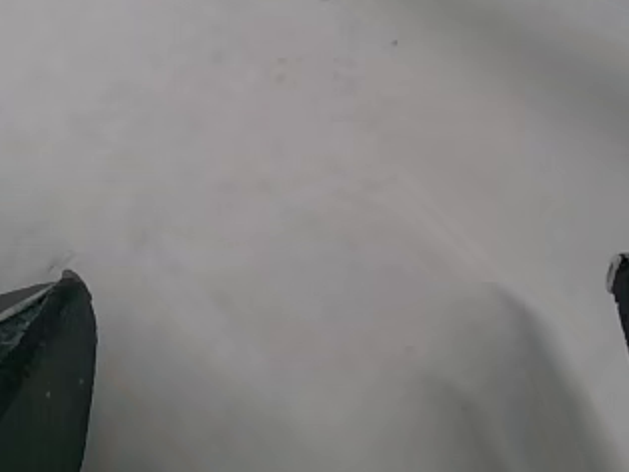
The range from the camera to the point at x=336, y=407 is 10.7 centimeters.
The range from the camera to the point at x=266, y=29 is 15.5 centimeters.
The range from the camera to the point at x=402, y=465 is 10.4 centimeters.
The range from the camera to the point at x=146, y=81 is 13.8 centimeters.
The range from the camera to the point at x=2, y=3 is 14.3 centimeters.
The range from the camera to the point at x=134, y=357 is 10.5 centimeters.
